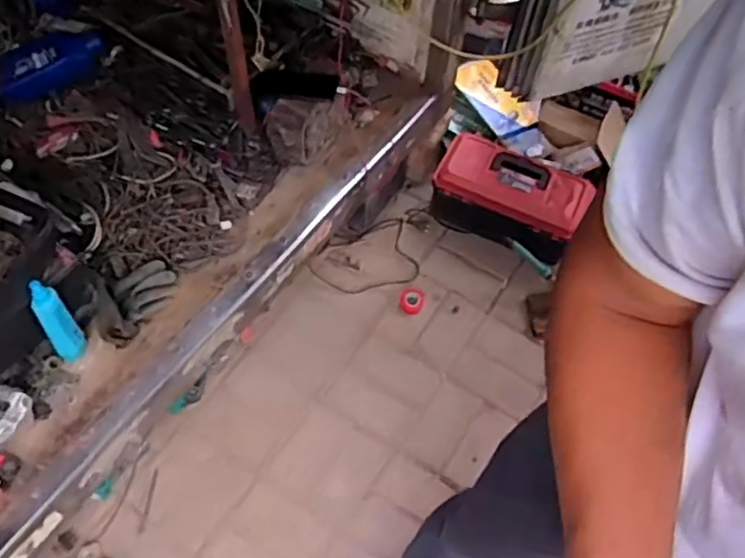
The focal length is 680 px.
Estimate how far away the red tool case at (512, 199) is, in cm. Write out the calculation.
Edges: (436, 168), (578, 226)
Real span: about 38.9 cm
Apparent span = sqrt((578 - 436)^2 + (226 - 168)^2) = 153 px
Distance from the camera = focal length * real span / apparent span = 680 * 38.9 / 153 = 172.9 cm
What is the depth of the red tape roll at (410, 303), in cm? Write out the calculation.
Edges: (412, 287), (412, 315)
Real span: about 6.8 cm
Apparent span = 315 - 287 = 28 px
Distance from the camera = focal length * real span / apparent span = 680 * 6.8 / 28 = 165.1 cm
